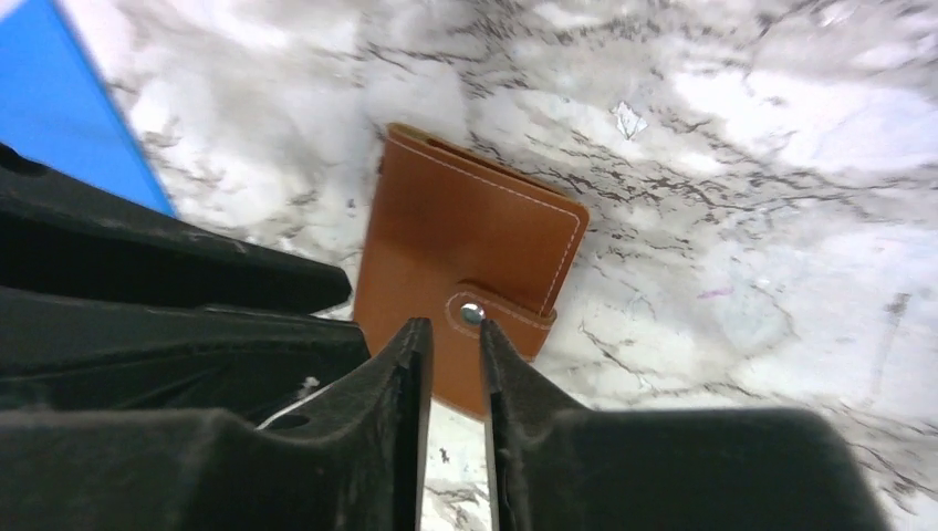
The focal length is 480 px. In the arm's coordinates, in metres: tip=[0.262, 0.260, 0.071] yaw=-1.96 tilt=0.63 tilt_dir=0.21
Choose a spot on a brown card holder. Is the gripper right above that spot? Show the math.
Brown card holder: pixel (477, 231)
Spot straight below the gripper: (487, 294)
Error right in the picture ~ -0.005 m
Error up in the picture ~ 0.023 m
Picture right, in the arm's axes = (cos(yaw), sin(yaw)) = (cos(-1.96), sin(-1.96)) = (-0.379, -0.925)
Picture up, in the arm's axes = (-sin(yaw), cos(yaw)) = (0.925, -0.379)
Move = error right * picture right + error up * picture up = -0.005 * (-0.379, -0.925) + 0.023 * (0.925, -0.379) = (0.023, -0.004) m
Target = tip + move = (0.262, 0.260) + (0.023, -0.004) = (0.285, 0.256) m
Length of the move = sqrt(0.023**2 + (-0.004)**2) = 0.023 m
Lined up (within 0.02 m)? 0.023 >= 0.02, so no
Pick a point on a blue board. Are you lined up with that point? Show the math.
Blue board: pixel (63, 127)
Spot straight below the gripper: (487, 294)
Error right in the picture ~ -0.237 m
Error up in the picture ~ 0.053 m
Picture right, in the arm's axes = (cos(yaw), sin(yaw)) = (cos(-1.96), sin(-1.96)) = (-0.379, -0.925)
Picture up, in the arm's axes = (-sin(yaw), cos(yaw)) = (0.925, -0.379)
Move = error right * picture right + error up * picture up = -0.237 * (-0.379, -0.925) + 0.053 * (0.925, -0.379) = (0.139, 0.199) m
Target = tip + move = (0.262, 0.260) + (0.139, 0.199) = (0.401, 0.459) m
Length of the move = sqrt(0.139**2 + 0.199**2) = 0.243 m
Lined up (within 0.02 m)? 0.243 >= 0.02, so no
